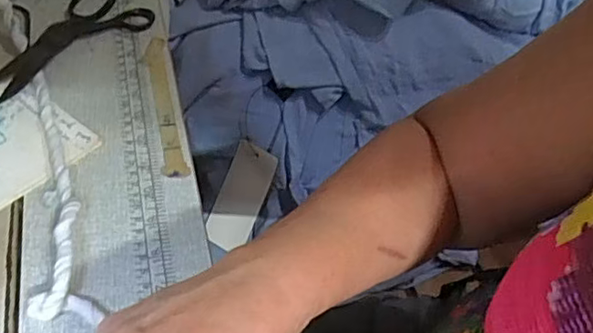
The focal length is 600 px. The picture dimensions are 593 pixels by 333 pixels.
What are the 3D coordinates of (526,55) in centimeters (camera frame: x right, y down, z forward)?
(12.2, -5.9, 33.4)

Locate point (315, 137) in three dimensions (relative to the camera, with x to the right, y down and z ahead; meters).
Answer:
(0.018, -0.028, 0.599)

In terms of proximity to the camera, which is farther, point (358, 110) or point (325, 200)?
point (358, 110)

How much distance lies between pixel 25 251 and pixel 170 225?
0.089m

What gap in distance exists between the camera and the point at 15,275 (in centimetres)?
33.9

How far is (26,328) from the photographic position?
314mm

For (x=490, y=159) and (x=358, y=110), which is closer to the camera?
(x=490, y=159)

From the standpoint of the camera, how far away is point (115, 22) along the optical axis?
505 mm

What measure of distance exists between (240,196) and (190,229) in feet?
0.798

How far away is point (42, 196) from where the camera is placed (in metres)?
0.375

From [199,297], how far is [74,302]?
0.107 metres

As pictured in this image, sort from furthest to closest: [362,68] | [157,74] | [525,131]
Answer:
[362,68], [157,74], [525,131]

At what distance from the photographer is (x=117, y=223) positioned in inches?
14.57

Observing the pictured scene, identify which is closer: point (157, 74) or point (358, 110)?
point (157, 74)

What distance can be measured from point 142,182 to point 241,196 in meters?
0.227

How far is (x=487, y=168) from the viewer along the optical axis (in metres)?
0.343

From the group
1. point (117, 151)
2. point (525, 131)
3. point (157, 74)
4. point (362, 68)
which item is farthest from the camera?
point (362, 68)

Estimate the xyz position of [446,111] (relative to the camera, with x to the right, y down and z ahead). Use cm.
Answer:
(9.0, -3.3, 37.6)

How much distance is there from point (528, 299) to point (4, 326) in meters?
0.269

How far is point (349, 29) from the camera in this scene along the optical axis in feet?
1.931

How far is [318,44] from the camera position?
59.7cm

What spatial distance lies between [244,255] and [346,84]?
0.342m

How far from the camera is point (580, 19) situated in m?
0.304
